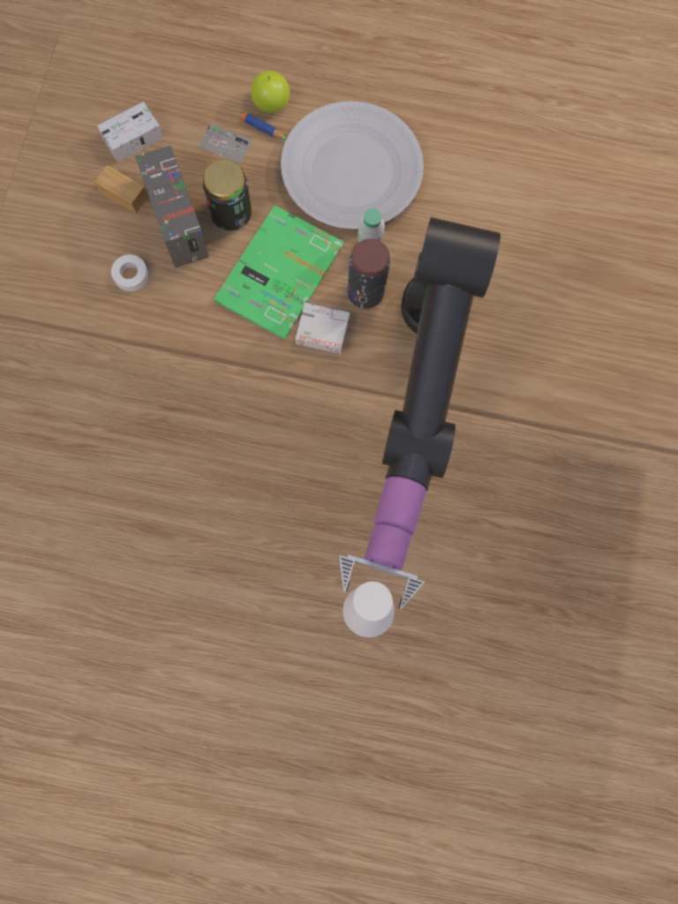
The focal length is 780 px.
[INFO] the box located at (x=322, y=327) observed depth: 1.3 m.
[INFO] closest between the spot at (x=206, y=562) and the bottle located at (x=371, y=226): The bottle located at (x=371, y=226).
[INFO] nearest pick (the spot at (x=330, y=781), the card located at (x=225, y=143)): The card located at (x=225, y=143).
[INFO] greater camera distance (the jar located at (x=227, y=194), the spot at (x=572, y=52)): The spot at (x=572, y=52).
